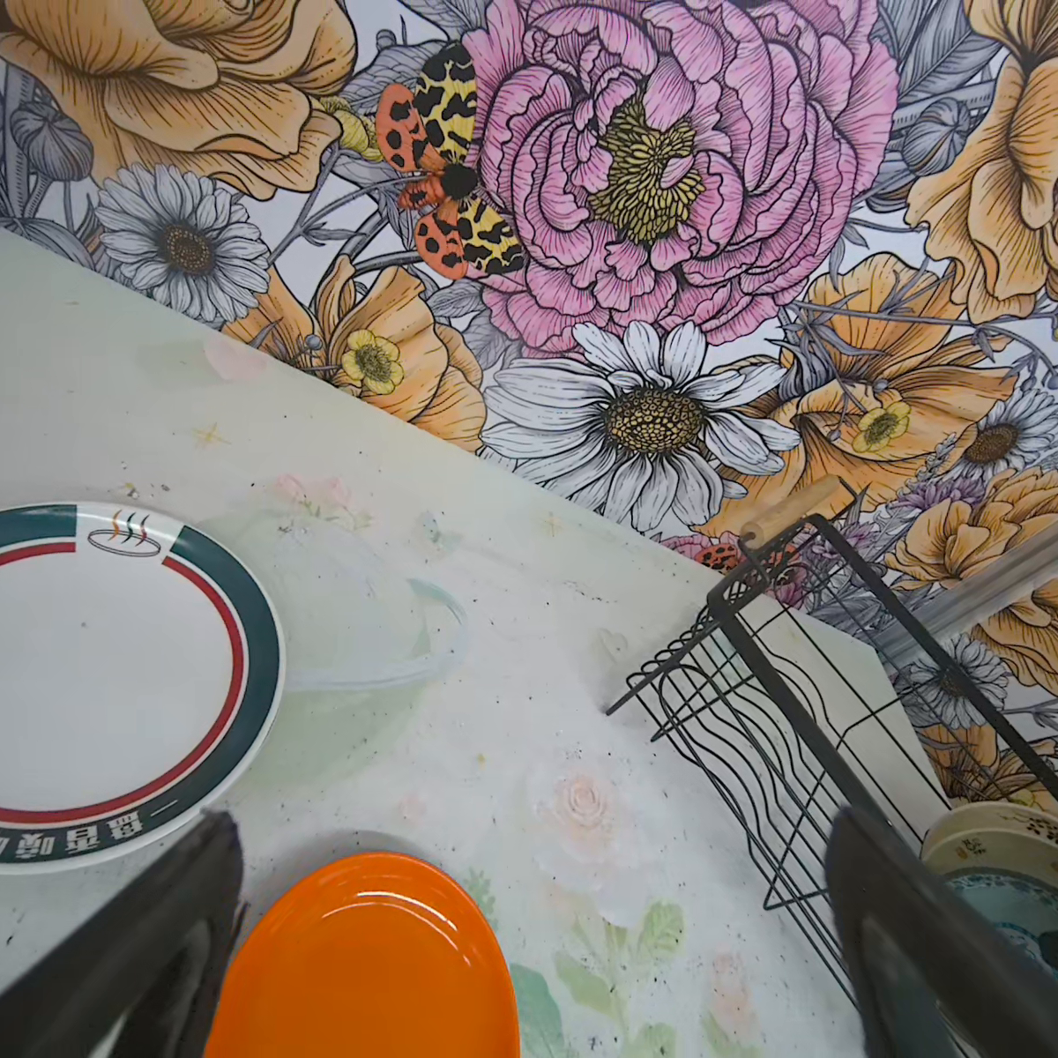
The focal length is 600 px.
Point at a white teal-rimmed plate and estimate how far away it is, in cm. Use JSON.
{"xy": [44, 681], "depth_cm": 28.4}
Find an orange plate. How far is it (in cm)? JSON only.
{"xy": [368, 967], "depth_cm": 30.1}
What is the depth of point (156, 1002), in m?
0.076
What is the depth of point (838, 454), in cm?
67.2
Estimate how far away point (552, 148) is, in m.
0.458
